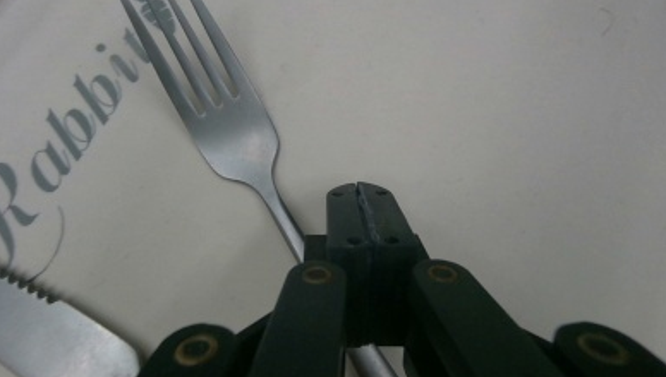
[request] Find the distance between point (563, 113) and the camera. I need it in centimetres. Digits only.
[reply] 12.8
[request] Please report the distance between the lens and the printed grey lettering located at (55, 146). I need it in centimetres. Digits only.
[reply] 11.2
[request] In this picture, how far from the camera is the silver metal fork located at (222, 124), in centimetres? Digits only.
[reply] 11.7
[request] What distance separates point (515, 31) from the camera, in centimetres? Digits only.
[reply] 13.3
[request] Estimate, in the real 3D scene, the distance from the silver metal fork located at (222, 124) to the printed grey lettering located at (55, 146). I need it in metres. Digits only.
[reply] 0.051
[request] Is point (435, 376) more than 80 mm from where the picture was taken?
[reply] no
